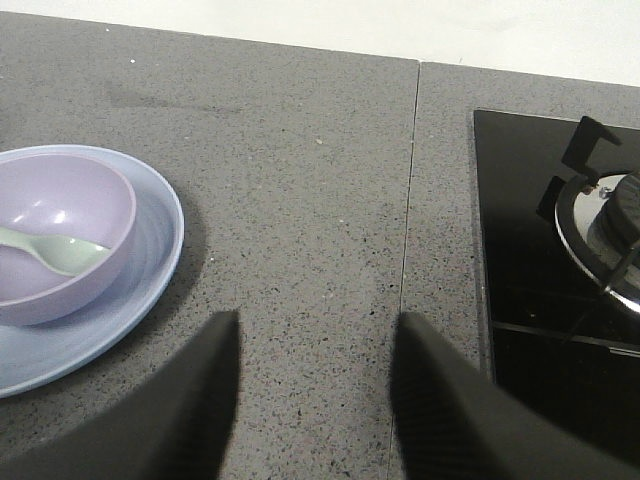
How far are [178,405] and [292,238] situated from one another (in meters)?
0.313

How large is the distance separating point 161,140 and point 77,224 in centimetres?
13.9

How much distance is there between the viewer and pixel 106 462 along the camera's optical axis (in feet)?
0.231

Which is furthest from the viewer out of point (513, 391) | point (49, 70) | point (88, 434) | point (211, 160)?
point (49, 70)

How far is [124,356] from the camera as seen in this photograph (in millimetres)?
315

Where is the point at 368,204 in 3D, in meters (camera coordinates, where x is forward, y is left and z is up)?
(0.431, -0.042, 0.017)

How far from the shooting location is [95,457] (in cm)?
6.4

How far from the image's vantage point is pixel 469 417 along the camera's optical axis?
0.297ft

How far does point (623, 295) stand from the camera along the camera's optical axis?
0.360 meters

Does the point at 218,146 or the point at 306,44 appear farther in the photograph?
the point at 306,44

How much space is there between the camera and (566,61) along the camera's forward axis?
612 millimetres

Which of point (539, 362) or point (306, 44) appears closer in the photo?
point (539, 362)

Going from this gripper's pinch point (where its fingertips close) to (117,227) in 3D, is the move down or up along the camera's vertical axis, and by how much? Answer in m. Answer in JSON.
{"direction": "up", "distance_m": 0.027}

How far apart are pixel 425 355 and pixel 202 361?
4.5 centimetres

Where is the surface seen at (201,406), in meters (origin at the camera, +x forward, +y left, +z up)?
(0.090, 0.022, -0.033)

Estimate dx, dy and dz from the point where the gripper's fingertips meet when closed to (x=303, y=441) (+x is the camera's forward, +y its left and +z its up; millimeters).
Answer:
(165, 10, -96)

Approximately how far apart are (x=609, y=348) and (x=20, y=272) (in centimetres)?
40.9

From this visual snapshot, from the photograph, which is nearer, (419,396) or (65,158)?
(419,396)

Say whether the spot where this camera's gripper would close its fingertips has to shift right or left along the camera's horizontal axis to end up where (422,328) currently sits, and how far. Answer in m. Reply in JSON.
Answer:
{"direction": "right", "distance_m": 0.023}

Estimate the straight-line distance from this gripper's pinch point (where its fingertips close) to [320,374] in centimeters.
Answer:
20.5

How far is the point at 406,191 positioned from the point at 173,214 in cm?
20.3

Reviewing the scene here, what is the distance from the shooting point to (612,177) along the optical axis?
447mm

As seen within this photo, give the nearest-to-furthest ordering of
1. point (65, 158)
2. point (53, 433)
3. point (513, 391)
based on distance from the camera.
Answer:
point (53, 433), point (513, 391), point (65, 158)

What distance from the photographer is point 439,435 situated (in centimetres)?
9.4

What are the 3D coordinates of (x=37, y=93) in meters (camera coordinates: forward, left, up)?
(0.544, 0.311, 0.143)

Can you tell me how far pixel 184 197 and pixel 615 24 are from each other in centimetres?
52.5

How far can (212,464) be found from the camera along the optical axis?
0.094 m
